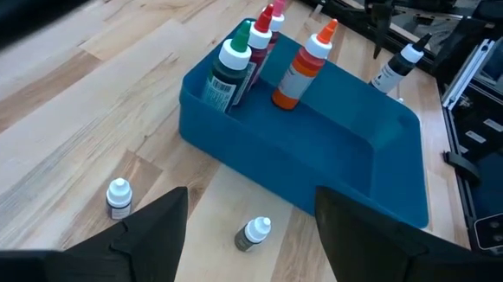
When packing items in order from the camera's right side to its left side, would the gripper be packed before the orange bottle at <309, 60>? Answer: No
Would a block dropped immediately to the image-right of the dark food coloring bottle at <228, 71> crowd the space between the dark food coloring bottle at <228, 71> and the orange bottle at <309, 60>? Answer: Yes
